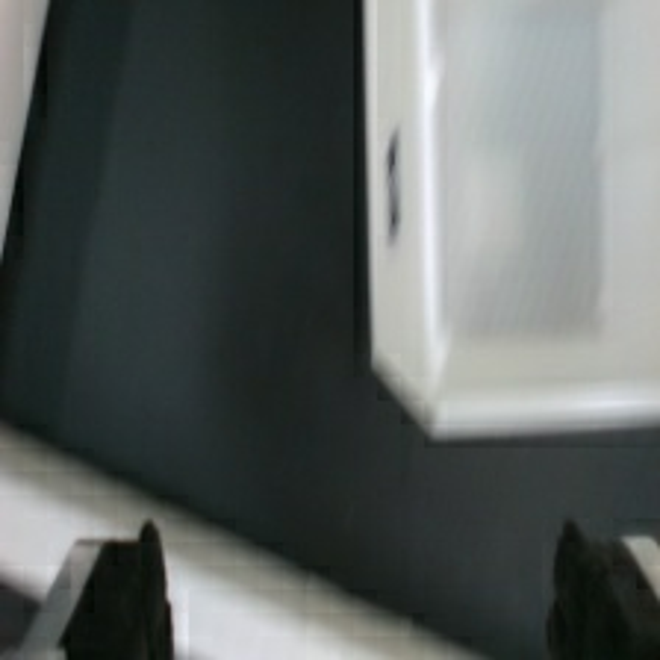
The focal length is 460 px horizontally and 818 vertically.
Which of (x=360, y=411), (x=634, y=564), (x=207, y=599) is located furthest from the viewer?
(x=360, y=411)

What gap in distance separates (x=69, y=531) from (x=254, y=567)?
7.6 cm

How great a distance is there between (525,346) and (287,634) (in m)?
0.133

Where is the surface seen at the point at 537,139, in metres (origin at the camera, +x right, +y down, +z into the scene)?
(0.097, -0.049, 0.222)

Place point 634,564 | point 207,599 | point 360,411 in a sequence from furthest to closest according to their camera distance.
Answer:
point 360,411 > point 207,599 > point 634,564

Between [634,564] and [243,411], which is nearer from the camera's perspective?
[634,564]

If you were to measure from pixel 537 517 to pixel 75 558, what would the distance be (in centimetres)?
20.7

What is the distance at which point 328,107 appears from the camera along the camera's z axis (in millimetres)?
215

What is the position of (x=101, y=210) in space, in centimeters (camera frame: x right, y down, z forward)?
(-10.4, -2.9, 20.8)

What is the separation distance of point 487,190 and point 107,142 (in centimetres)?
17.4

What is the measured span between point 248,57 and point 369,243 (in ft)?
0.238

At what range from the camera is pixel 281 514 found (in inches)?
8.52

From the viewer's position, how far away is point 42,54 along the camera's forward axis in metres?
0.204

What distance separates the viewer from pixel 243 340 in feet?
0.701

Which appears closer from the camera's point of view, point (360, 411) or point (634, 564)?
point (634, 564)

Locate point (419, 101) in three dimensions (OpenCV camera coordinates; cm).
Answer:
(2.3, -3.5, 12.8)

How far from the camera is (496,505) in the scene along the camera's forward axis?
224mm

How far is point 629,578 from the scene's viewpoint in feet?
0.242

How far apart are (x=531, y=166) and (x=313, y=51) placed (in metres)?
0.107

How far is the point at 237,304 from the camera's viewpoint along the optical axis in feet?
0.699

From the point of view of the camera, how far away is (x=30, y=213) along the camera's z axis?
0.205m

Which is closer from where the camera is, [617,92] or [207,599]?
[207,599]

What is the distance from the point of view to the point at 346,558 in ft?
0.719
